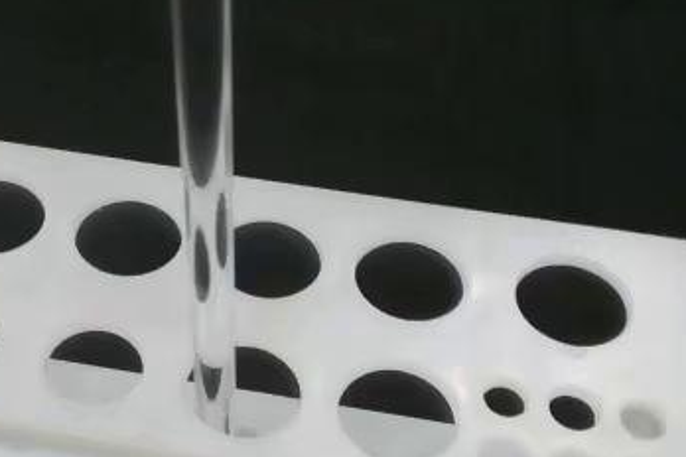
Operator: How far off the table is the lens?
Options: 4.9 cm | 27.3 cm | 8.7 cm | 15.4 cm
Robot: 27.3 cm
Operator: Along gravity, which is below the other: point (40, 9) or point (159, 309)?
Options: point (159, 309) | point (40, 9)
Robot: point (40, 9)
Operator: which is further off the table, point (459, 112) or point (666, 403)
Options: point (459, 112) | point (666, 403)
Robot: point (666, 403)
